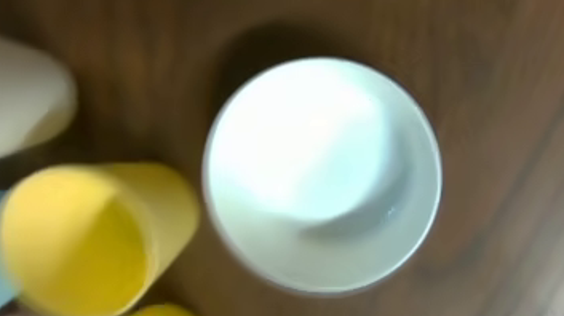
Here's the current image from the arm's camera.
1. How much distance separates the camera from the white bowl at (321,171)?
29.9 cm
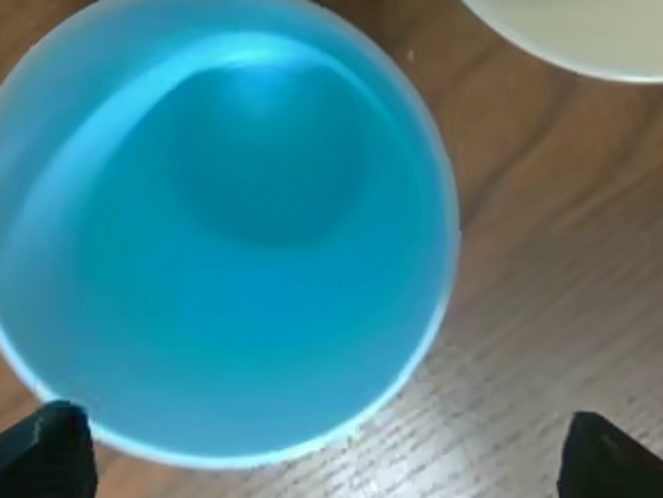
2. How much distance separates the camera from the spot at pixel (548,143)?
19.0 cm
